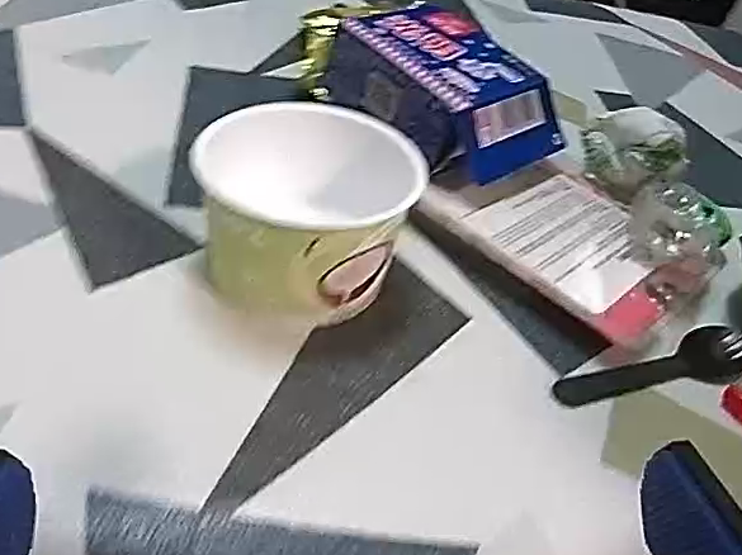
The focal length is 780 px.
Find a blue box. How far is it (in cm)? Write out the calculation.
Position in the image: (425, 71)
Edges: (345, 20), (542, 157)
Apparent span = sqrt((542 - 345)**2 + (157 - 20)**2) = 240 px
Actual span ~ 11.8 cm
Distance from the camera = focal length * actual span / apparent span = 780 * 11.8 / 240 = 38.4 cm
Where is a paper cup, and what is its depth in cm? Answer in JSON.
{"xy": [312, 191], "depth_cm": 31.5}
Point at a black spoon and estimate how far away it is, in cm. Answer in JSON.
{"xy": [714, 351], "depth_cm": 30.7}
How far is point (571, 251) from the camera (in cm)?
33.6
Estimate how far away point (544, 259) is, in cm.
32.7
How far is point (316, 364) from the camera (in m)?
0.280
